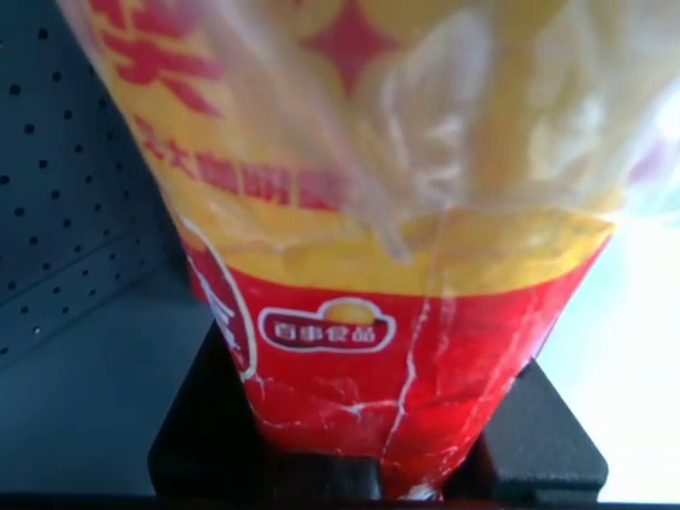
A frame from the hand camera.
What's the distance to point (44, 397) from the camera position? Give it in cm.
about 31.3 cm
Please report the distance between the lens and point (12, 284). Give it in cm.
about 30.3 cm
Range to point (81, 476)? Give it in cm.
about 28.1 cm
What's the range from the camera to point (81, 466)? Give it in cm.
about 28.5 cm
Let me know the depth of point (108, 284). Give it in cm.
about 37.3 cm
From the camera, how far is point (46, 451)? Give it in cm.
about 28.8 cm
